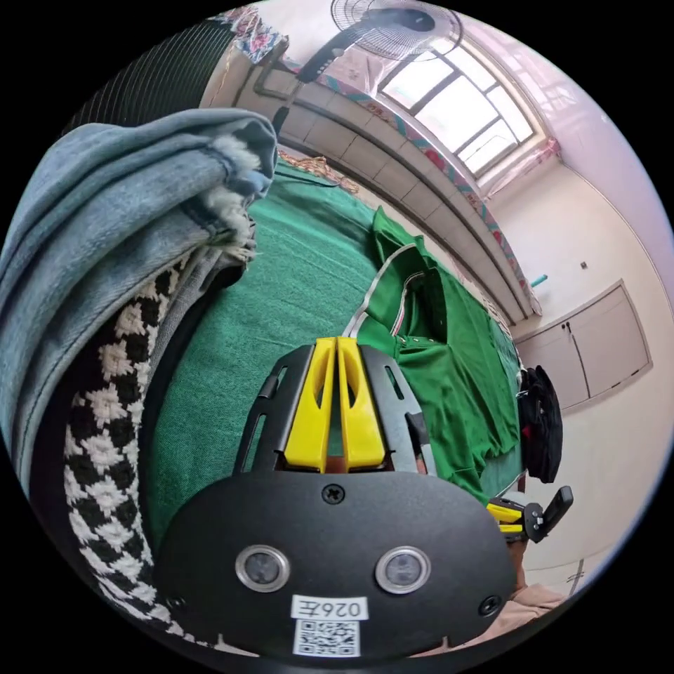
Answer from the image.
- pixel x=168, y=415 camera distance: 216 mm
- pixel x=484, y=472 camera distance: 561 mm
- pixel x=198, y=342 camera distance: 280 mm
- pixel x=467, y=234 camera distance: 1806 mm
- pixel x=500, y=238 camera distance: 1712 mm
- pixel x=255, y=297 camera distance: 366 mm
